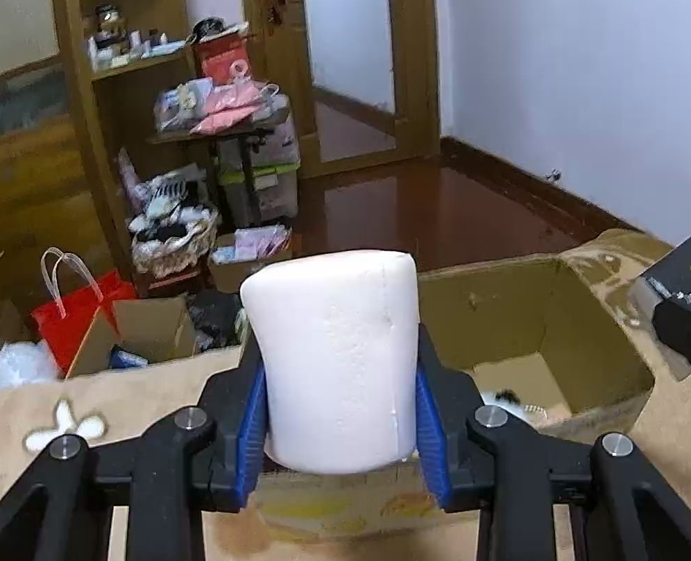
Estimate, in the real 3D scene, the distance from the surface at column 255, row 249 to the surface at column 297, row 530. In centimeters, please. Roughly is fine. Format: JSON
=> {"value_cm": 104}
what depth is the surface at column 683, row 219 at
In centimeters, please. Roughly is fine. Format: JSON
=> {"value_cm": 100}
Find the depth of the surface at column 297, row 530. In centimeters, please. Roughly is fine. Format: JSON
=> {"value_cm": 24}
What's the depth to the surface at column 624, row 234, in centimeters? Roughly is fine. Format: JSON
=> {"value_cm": 58}
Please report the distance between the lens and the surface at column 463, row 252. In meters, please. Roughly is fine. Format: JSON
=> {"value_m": 1.43}
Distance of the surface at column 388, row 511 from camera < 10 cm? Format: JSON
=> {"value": false}
